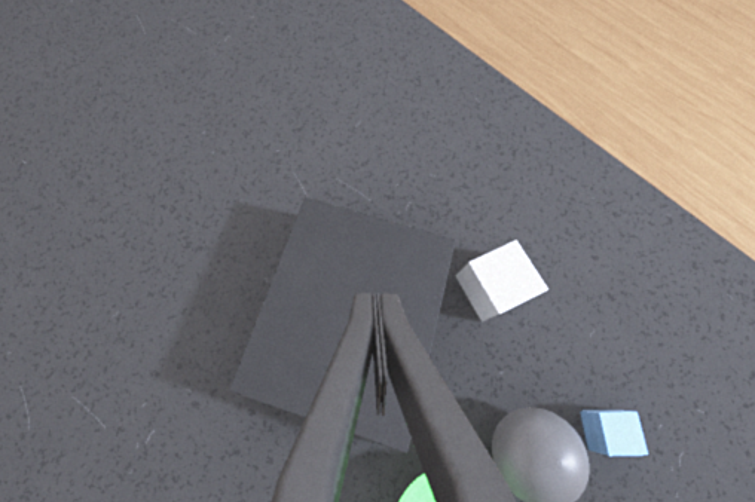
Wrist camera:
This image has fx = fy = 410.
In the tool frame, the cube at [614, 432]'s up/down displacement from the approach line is 19.1cm down.
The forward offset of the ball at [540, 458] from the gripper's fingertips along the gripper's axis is 7.1cm.
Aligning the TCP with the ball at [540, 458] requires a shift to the right.
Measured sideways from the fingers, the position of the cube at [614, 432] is 19.7cm right.
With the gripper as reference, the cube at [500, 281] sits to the right.
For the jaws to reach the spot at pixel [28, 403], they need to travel 28.7cm left, 19.8cm down and 13.3cm forward.
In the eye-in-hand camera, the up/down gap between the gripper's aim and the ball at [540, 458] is 17.4cm down.
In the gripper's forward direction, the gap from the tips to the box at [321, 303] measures 15.7cm.
